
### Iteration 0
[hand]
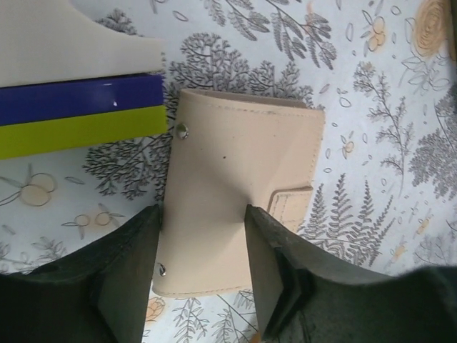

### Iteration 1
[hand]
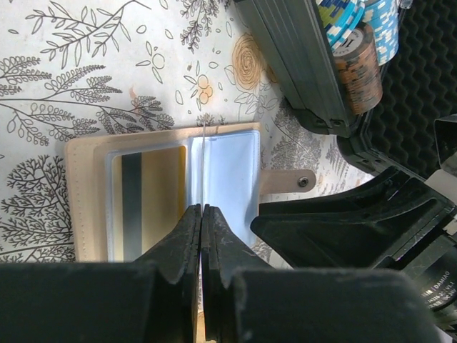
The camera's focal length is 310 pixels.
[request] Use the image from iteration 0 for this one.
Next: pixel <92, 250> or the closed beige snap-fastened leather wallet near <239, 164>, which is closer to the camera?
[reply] Pixel <92, 250> is nearer.
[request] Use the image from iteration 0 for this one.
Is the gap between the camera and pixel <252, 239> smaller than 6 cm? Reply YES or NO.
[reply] NO
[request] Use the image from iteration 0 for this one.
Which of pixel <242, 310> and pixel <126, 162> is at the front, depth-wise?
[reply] Should be pixel <126, 162>.
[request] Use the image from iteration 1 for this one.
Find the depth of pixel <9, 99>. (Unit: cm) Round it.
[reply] Depth: 11 cm.
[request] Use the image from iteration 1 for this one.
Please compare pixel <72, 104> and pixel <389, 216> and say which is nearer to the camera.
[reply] That would be pixel <72, 104>.
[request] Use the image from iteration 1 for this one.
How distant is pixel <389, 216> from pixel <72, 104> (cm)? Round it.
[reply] ~19 cm
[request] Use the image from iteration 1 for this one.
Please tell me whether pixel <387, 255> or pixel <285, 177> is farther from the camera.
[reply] Pixel <285, 177> lies farther out.
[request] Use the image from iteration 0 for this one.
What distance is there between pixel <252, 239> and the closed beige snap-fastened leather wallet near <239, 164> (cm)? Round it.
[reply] They're about 3 cm apart.
